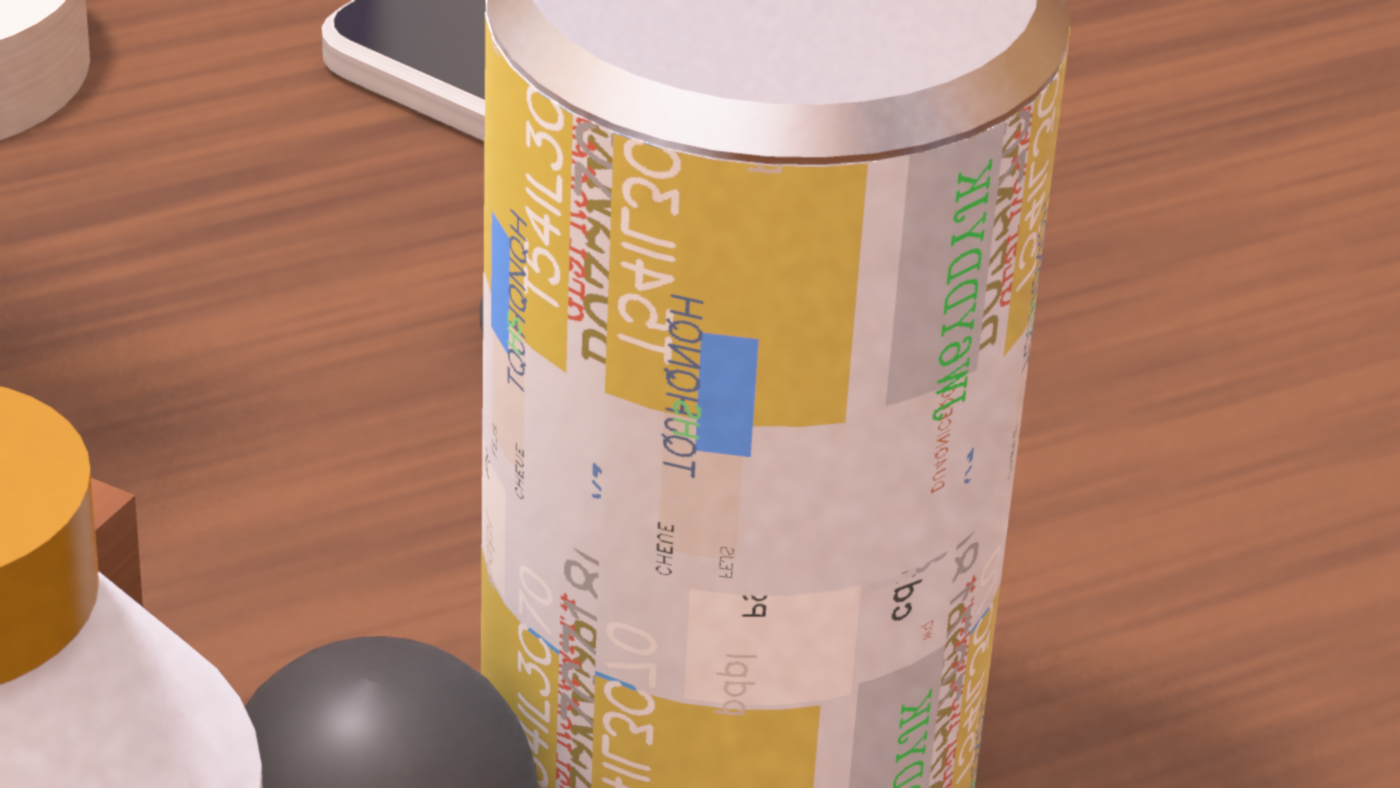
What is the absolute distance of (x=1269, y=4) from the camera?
623 mm

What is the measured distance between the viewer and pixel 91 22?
59.9cm

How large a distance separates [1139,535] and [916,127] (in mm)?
152

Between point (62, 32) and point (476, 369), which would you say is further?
point (62, 32)

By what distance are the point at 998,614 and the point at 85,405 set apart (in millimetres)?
142

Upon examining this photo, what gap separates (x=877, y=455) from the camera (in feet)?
1.242

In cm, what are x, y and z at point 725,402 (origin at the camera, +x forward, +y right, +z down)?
(37.1, 0.3, 0.1)

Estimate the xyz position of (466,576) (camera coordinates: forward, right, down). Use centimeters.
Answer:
(47.9, -3.3, 2.6)

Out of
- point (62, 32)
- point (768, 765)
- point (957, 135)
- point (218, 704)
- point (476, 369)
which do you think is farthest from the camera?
point (62, 32)

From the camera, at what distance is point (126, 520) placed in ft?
1.353

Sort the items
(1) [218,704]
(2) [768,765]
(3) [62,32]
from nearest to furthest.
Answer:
(1) [218,704]
(2) [768,765]
(3) [62,32]

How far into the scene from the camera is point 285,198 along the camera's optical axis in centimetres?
55.5

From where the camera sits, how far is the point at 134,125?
0.572 m

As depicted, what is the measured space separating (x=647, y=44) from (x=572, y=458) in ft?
0.171

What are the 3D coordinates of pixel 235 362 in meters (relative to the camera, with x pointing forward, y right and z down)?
(0.518, -0.072, -0.005)

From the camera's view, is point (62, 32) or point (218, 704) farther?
point (62, 32)

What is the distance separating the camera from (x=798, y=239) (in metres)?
0.358

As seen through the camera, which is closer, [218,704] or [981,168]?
[218,704]

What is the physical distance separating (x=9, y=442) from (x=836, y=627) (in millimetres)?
121

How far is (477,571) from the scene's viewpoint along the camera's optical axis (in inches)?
18.88

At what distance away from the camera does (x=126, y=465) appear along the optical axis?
49.6 centimetres

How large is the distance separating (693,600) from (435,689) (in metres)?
0.035

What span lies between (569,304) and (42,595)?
95 millimetres
